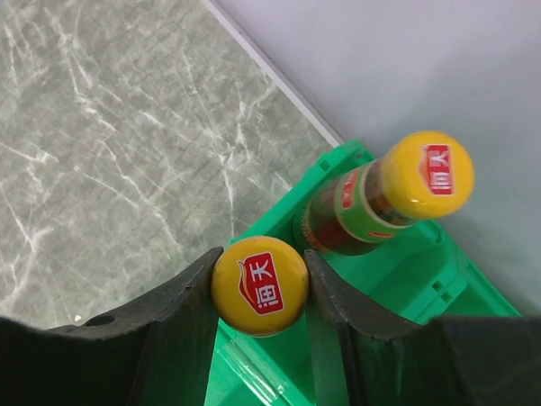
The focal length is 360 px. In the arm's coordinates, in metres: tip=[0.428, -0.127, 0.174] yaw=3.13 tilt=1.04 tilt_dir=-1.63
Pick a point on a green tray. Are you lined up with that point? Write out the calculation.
Green tray: at (453, 282)
Spot straight below the gripper: (262, 258)
Offset right in the picture ≈ 0.133 m
Offset up in the picture ≈ -0.011 m
Picture right, in the arm's axes = (cos(yaw), sin(yaw)) = (cos(3.13), sin(3.13)) = (-1.000, 0.012)
Picture up, in the arm's axes = (-sin(yaw), cos(yaw)) = (-0.012, -1.000)
Move = offset right × picture right + offset up × picture up = 0.133 × (-1.000, 0.012) + (-0.011) × (-0.012, -1.000) = (-0.133, 0.013) m
New position = tip + move = (0.428, -0.127) + (-0.133, 0.013) = (0.295, -0.114) m
Distance to move = √((-0.133)² + 0.013²) = 0.134 m
Lined up (within 0.02 m)? 0.134 ≥ 0.02, so no
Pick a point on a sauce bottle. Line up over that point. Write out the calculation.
Sauce bottle: at (260, 286)
Spot straight below the gripper: (262, 258)
Offset right in the picture ≈ -0.002 m
Offset up in the picture ≈ -0.011 m
Picture right, in the arm's axes = (cos(yaw), sin(yaw)) = (cos(3.13), sin(3.13)) = (-1.000, 0.012)
Picture up, in the arm's axes = (-sin(yaw), cos(yaw)) = (-0.012, -1.000)
Move = offset right × picture right + offset up × picture up = -0.002 × (-1.000, 0.012) + (-0.011) × (-0.012, -1.000) = (0.002, 0.011) m
New position = tip + move = (0.428, -0.127) + (0.002, 0.011) = (0.430, -0.116) m
Distance to move = √(0.002² + 0.011²) = 0.011 m
Lined up before the move (within 0.02 m)? 0.011 < 0.02, so yes
